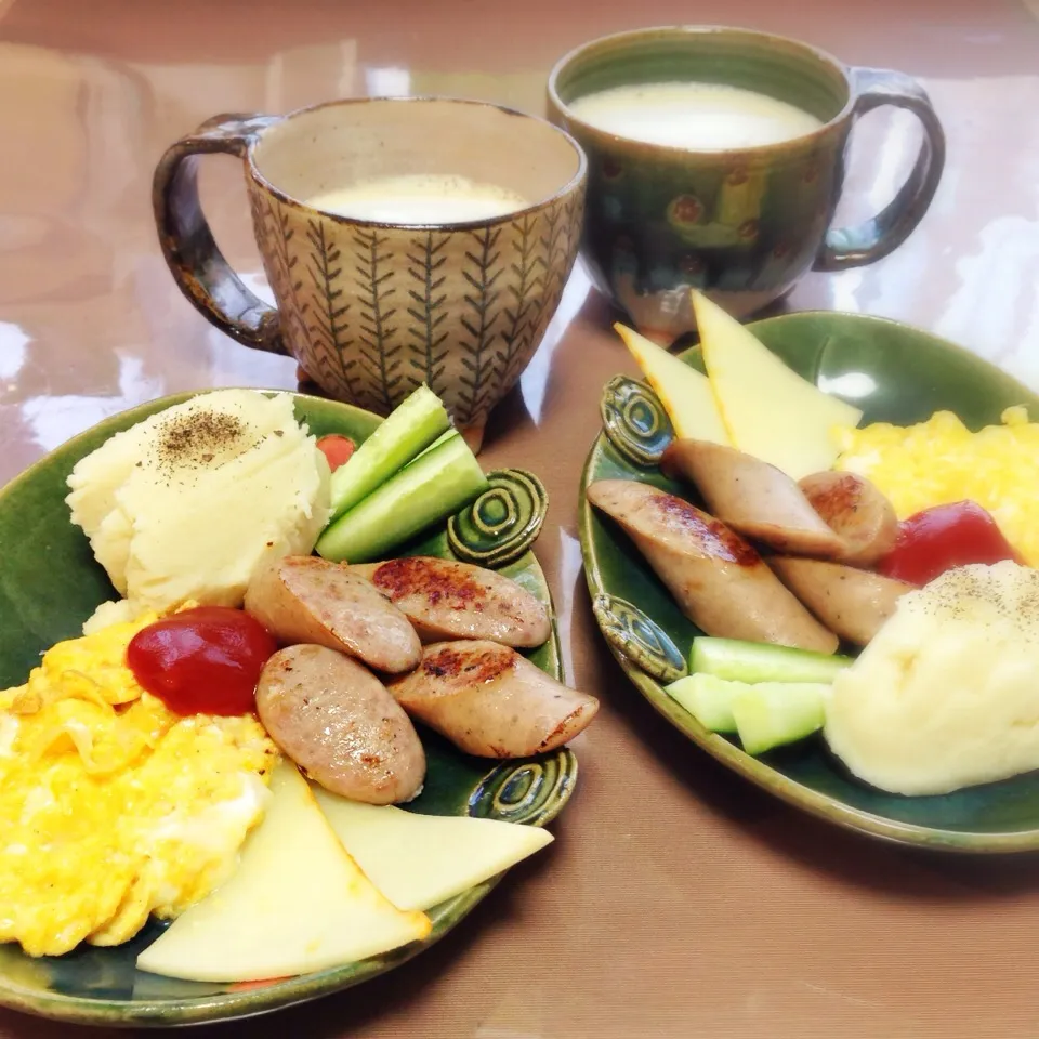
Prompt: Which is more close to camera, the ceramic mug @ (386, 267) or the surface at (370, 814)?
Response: surface at (370, 814)

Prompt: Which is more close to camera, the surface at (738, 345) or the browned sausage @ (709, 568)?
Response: browned sausage @ (709, 568)

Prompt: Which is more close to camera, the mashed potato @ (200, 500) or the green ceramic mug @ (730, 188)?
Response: mashed potato

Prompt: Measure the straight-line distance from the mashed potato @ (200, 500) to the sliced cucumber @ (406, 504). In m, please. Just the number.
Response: 0.054

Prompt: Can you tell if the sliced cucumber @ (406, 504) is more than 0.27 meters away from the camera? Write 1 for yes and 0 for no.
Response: 1

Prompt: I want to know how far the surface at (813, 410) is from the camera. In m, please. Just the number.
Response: 0.442

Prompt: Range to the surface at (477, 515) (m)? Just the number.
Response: 0.395

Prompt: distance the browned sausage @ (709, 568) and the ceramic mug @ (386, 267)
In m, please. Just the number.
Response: 0.118

